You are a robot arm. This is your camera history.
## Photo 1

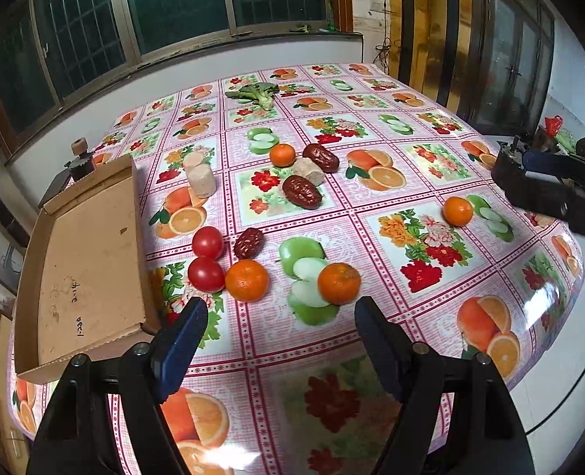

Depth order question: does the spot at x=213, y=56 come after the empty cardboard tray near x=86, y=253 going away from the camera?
yes
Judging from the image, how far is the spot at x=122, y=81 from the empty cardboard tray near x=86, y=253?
1.363 metres
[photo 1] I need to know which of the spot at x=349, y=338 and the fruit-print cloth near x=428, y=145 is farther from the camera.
the fruit-print cloth near x=428, y=145
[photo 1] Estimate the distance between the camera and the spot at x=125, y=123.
0.515 metres
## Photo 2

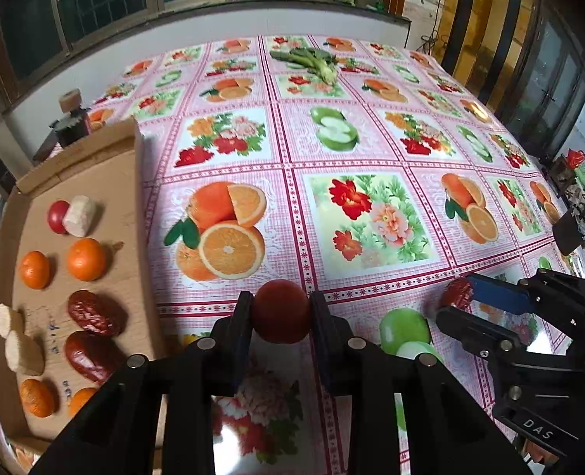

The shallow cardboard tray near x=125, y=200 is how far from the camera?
0.178 metres
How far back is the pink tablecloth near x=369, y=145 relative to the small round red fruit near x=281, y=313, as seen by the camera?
0.131 metres
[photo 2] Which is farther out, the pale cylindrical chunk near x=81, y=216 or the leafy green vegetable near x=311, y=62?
the leafy green vegetable
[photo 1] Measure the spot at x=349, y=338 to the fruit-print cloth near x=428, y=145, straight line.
0.335 metres
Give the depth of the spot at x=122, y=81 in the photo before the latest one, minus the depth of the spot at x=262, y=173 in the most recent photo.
0.700 metres
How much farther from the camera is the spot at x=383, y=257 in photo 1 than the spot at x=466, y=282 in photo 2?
0.088 metres
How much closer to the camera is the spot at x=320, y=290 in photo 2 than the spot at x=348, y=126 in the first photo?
0.214 metres
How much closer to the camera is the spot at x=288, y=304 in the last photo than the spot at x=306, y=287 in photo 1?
0.091 metres
